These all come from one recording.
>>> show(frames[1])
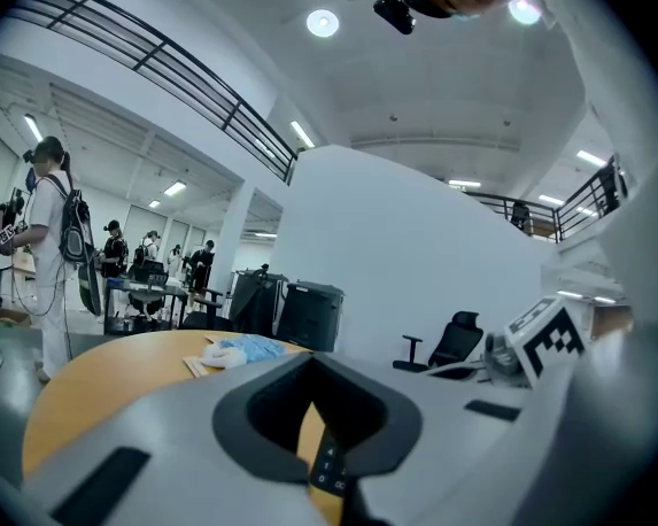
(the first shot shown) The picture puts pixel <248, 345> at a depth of 55 cm.
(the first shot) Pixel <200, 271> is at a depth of 233 cm.
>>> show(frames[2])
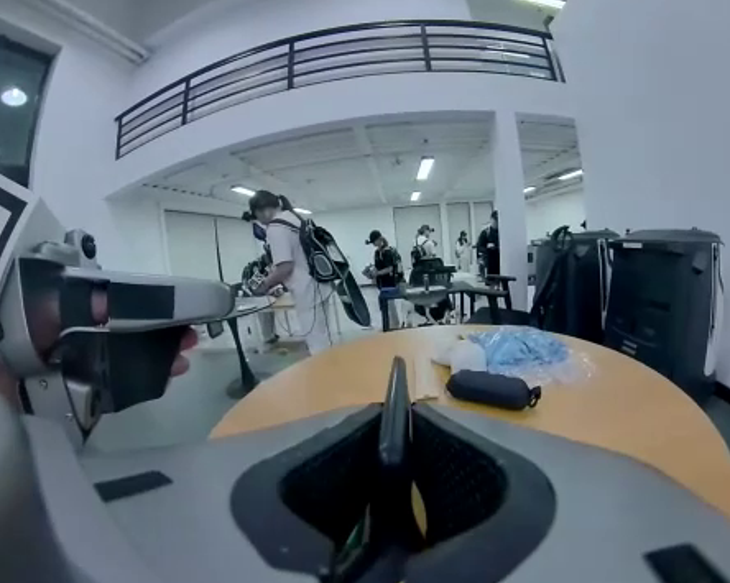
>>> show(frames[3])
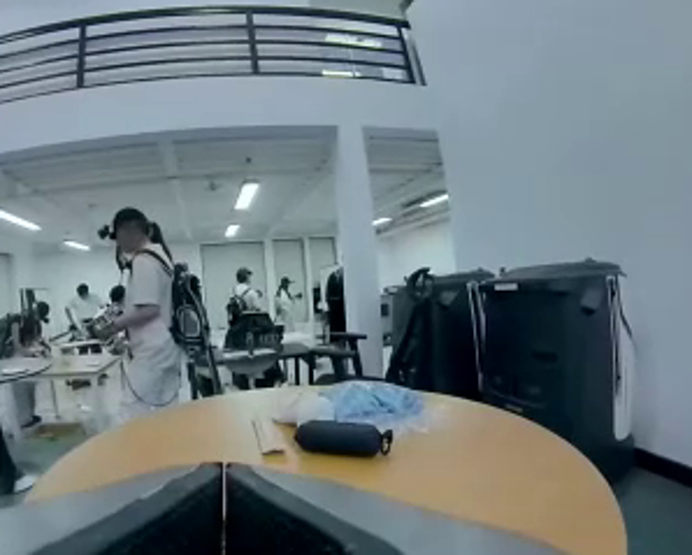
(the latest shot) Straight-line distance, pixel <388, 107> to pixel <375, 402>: 270 cm.
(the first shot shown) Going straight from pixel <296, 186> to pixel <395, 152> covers 378 cm.
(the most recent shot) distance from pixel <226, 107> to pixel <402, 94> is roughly 151 cm
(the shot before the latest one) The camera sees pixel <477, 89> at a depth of 176 cm.
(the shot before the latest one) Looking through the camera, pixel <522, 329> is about 61 cm away.
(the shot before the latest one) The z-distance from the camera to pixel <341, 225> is 475 cm.
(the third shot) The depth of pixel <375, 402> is 78 cm.
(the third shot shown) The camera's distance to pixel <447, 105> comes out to 283 cm.
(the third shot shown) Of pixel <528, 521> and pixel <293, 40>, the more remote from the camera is pixel <293, 40>.
